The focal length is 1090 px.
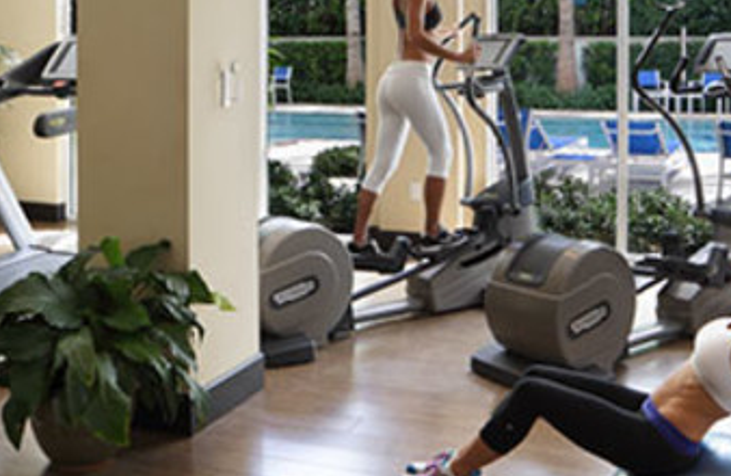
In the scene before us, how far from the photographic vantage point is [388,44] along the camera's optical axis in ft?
22.9

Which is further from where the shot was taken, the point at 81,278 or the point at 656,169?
the point at 656,169

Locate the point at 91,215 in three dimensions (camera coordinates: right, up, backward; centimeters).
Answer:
(-95, 8, -383)

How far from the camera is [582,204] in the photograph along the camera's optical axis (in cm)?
703

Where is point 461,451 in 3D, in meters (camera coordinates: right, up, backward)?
(0.27, -0.60, -3.11)

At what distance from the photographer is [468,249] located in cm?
563

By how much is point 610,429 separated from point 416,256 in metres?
2.93

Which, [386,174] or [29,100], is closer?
[386,174]

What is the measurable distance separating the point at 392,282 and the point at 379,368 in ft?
2.74

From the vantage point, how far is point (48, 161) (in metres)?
8.30

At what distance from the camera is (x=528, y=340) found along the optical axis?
4274mm

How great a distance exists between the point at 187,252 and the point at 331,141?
4103 mm

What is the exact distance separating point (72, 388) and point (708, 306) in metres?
3.05

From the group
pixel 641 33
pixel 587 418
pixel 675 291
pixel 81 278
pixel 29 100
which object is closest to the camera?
pixel 587 418

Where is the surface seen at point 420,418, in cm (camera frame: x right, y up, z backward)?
(20, -64, -394)

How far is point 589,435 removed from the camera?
278cm

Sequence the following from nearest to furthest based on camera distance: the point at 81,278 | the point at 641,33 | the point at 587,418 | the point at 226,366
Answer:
1. the point at 587,418
2. the point at 81,278
3. the point at 226,366
4. the point at 641,33

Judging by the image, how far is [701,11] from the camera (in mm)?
6651

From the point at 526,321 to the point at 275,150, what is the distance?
3.97 m

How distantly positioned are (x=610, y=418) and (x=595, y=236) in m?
4.35

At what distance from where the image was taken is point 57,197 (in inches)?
328

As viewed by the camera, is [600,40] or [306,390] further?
[600,40]

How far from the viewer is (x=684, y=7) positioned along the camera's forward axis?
6.68 m
